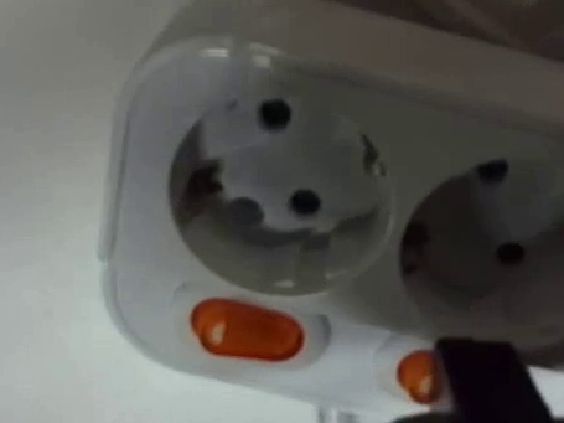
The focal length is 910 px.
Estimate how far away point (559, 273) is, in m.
0.167
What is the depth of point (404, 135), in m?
0.150
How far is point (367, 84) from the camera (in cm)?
14.6
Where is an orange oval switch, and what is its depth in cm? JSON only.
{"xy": [242, 330], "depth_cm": 17.3}
